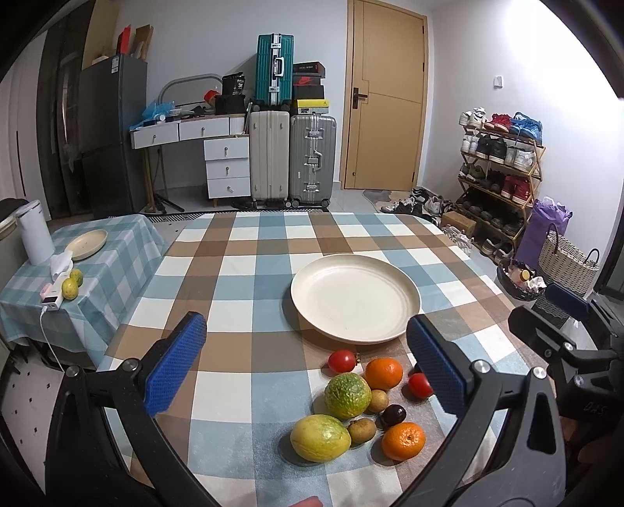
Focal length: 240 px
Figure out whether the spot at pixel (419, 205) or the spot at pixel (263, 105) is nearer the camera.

the spot at pixel (263, 105)

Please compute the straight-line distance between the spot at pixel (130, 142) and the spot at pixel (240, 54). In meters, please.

1.65 metres

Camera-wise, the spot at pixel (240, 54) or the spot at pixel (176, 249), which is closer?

the spot at pixel (176, 249)

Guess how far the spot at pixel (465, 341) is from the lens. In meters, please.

0.36 metres

